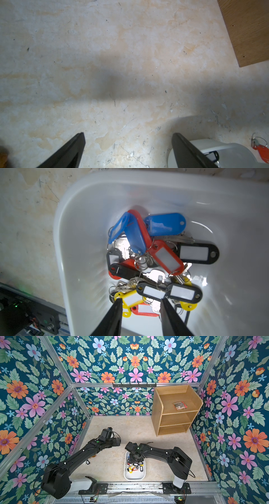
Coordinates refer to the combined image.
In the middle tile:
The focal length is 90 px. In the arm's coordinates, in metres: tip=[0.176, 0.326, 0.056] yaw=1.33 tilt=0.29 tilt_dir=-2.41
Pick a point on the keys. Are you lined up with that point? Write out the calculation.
Keys: at (145, 255)
Going straight down, the gripper lands at: (144, 281)
Offset right in the image: about 0.000 m
Offset up in the image: about 0.036 m
Image right, in the arm's axes = (cos(yaw), sin(yaw)) = (cos(1.33), sin(1.33)) = (0.238, 0.971)
Image up, in the arm's axes = (-sin(yaw), cos(yaw)) = (-0.971, 0.238)
Move = offset right * image right + offset up * image up = 0.000 * (0.238, 0.971) + 0.036 * (-0.971, 0.238) = (-0.035, 0.009) m
New position = tip + move = (0.176, 0.326) + (-0.035, 0.009) = (0.141, 0.335) m
Length of the move = sqrt((-0.035)^2 + 0.009^2) = 0.036 m
Lined up (within 0.02 m)? 0.036 >= 0.02, so no
